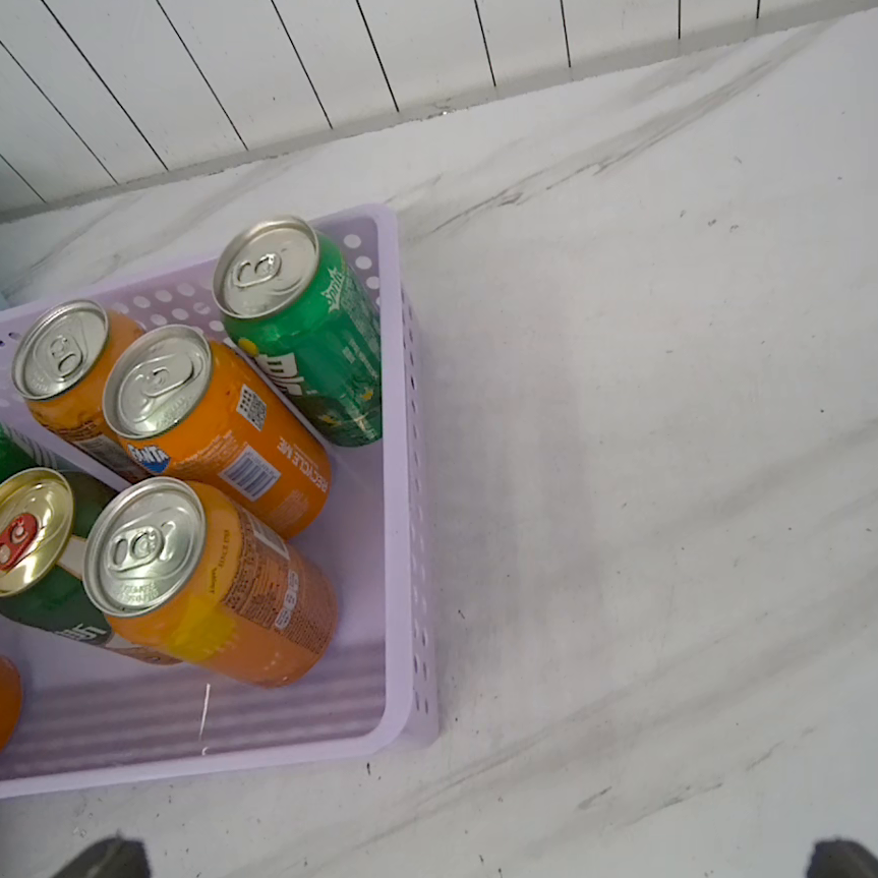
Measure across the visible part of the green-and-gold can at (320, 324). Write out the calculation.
Real size ≈ 5.9 cm
Endpoints: (267, 374), (361, 287)
Size in pixels = √((361 − 267)² + (374 − 287)²) = 128 px
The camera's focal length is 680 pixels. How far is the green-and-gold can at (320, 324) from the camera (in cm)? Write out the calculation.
Distance from the camera = focal length × real size ÷ size in pixels = 680 × 5.9 ÷ 128 = 31.3 cm
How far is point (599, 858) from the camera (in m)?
0.289
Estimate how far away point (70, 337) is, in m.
0.332
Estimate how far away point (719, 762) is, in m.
0.292
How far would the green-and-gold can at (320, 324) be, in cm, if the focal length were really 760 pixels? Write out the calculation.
Distance from the camera = focal length × real size ÷ size in pixels = 760 × 5.9 ÷ 128 = 35.0 cm
